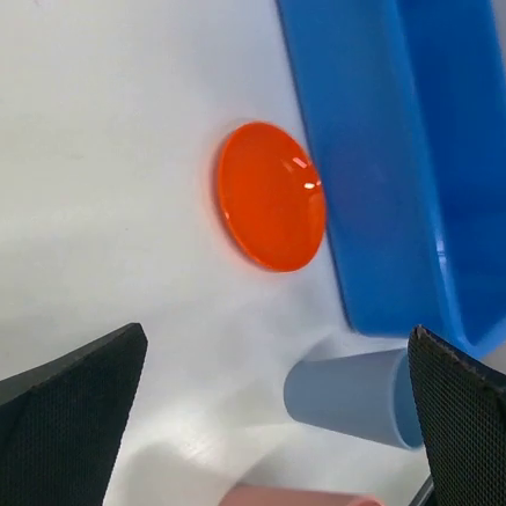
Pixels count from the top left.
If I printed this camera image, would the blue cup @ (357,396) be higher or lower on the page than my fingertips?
lower
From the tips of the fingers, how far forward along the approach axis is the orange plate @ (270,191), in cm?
about 28.4 cm
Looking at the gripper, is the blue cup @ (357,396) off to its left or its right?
right
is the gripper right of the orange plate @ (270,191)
yes
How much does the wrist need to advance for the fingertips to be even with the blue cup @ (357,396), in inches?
about 3.4 in
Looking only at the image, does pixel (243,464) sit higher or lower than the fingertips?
lower
